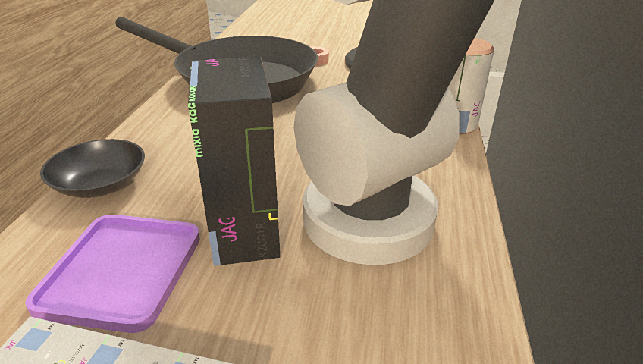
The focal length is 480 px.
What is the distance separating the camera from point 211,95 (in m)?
0.382

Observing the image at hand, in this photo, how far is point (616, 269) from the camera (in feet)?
2.409

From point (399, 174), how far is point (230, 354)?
0.208m

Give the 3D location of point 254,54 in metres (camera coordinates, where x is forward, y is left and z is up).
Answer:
(0.913, 0.127, 0.242)

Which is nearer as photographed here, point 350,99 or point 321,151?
point 350,99

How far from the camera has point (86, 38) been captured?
102.8 cm

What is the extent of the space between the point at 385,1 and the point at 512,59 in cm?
132.6

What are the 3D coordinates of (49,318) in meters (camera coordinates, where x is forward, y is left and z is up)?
(0.406, 0.229, -0.115)

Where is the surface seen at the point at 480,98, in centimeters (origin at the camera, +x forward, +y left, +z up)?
(66.3, -21.9, 11.4)

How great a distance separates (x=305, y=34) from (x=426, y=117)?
0.727 meters

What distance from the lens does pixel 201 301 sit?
0.429 metres

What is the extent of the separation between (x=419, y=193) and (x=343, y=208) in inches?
3.47

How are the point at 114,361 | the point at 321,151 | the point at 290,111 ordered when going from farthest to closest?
1. the point at 290,111
2. the point at 321,151
3. the point at 114,361

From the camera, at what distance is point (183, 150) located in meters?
0.646

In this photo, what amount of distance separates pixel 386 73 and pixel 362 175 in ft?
0.285

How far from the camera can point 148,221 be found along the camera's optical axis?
0.504 meters

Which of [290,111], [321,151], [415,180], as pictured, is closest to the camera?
[321,151]

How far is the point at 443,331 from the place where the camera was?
15.92 inches

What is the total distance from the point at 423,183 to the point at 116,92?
2.971 feet

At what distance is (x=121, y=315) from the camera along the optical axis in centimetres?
41.1

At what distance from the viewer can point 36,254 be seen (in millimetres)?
477

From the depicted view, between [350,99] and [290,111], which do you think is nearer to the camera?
[350,99]
